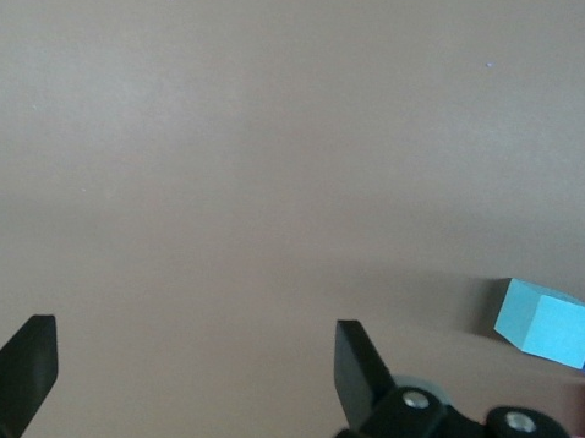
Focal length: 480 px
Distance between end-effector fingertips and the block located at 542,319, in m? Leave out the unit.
0.436
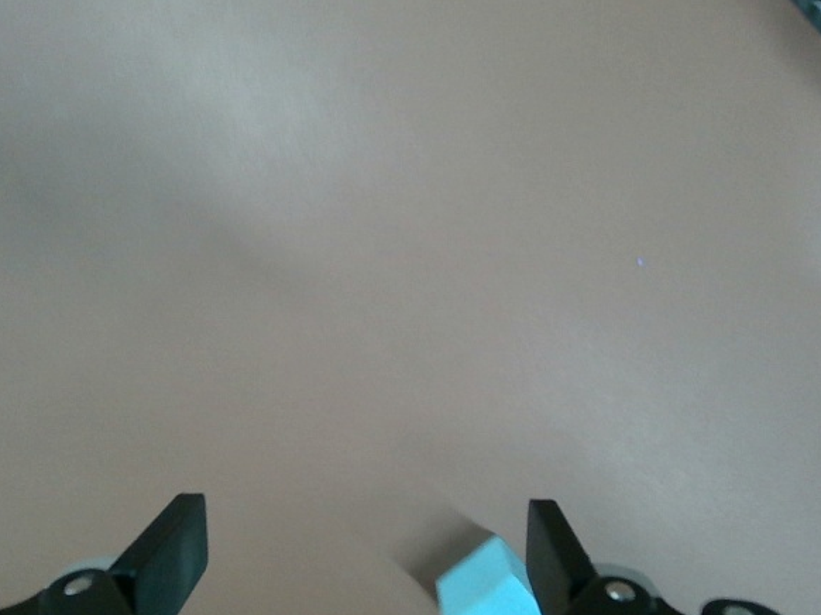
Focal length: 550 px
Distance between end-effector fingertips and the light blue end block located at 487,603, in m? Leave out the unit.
0.231
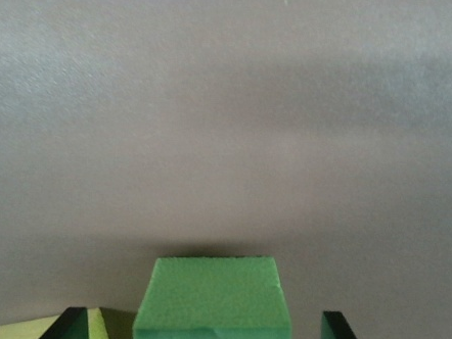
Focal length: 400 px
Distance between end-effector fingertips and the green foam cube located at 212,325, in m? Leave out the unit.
0.015
